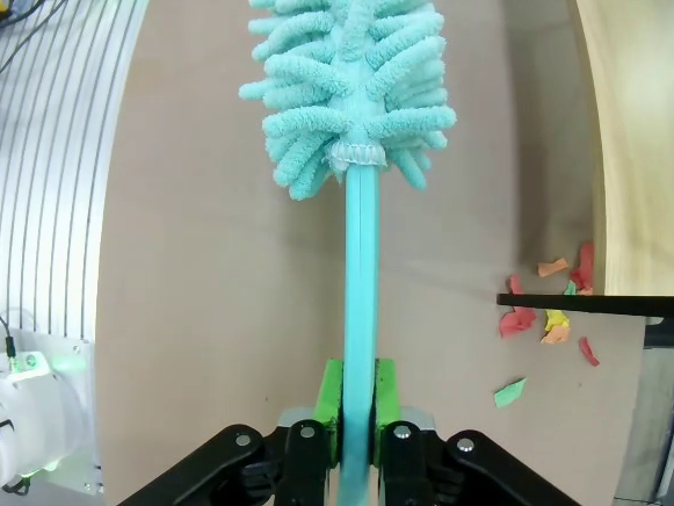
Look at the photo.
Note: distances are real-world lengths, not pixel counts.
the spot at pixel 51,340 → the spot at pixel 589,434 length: 0.705 meters
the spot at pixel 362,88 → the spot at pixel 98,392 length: 0.400 meters
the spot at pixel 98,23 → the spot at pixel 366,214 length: 0.670 meters
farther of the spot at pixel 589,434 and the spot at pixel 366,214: The spot at pixel 589,434
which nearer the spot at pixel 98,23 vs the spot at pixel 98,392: The spot at pixel 98,392
